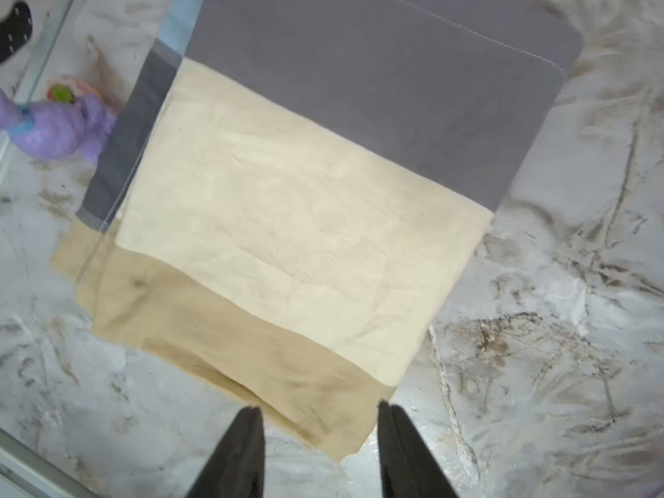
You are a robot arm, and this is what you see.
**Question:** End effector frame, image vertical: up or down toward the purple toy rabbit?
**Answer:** Move the hand up.

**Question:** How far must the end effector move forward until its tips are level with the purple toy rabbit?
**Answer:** 12.7 cm along the approach axis.

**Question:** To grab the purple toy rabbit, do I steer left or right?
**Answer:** Hmm, left.

